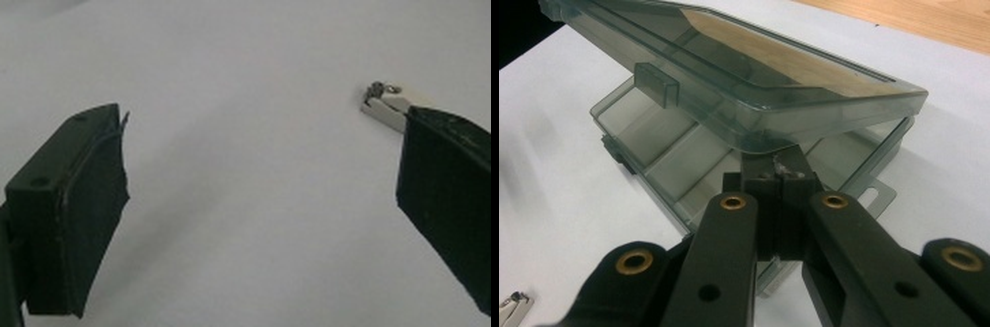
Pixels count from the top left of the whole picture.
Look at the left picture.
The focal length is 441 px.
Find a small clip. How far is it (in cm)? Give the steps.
Position in the image: (390, 102)
Edges: (385, 122), (404, 88)
Apparent size = sqrt((404 - 385)^2 + (122 - 88)^2) = 39 px
Actual size ≈ 1.6 cm
Distance = focal length * actual size / apparent size = 441 * 1.6 / 39 = 18.1 cm
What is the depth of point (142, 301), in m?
0.133
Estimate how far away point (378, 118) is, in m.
0.195
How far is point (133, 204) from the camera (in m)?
0.147
